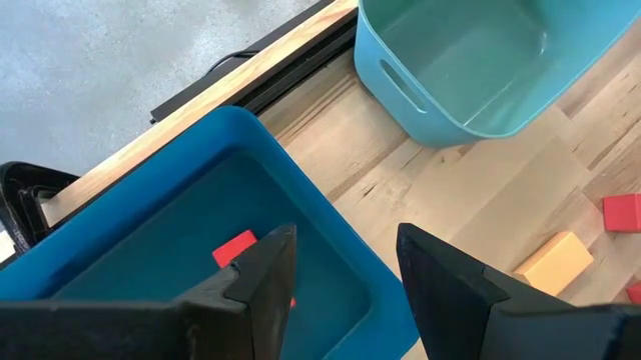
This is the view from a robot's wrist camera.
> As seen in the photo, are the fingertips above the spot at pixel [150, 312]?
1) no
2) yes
2
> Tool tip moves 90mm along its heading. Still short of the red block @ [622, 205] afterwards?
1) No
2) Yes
2
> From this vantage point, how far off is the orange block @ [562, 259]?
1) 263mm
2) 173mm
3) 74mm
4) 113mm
1
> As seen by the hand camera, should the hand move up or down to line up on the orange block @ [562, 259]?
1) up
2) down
2
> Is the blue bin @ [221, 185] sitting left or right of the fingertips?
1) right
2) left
2
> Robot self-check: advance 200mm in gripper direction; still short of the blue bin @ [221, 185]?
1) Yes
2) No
2
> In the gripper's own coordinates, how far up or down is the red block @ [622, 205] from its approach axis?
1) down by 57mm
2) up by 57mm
1
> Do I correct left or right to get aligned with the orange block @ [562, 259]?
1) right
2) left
1
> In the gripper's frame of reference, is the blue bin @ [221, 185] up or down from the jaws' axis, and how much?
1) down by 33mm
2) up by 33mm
1
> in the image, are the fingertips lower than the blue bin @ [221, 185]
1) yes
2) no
1
